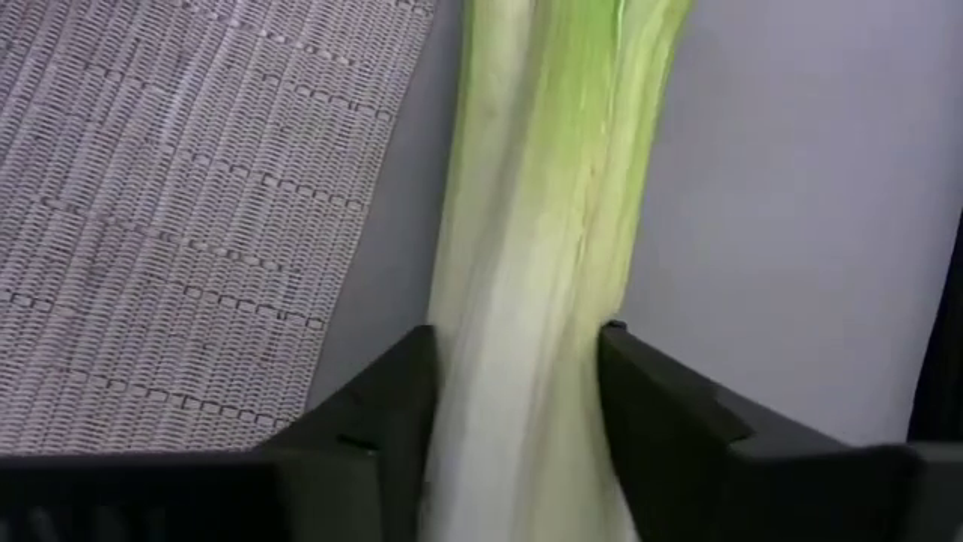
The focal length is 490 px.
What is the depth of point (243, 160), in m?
0.118
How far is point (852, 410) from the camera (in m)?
0.136
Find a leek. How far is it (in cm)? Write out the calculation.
Position in the image: (566, 59)
Opposite edges: (437, 256), (627, 278)
Apparent span = √((627 - 437)² + (278 - 256)²) = 191 px
Actual span ≈ 4.1 cm
Depth = focal length × actual span / apparent span = 490 × 4.1 / 191 = 10.5 cm
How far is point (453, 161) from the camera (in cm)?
10.8
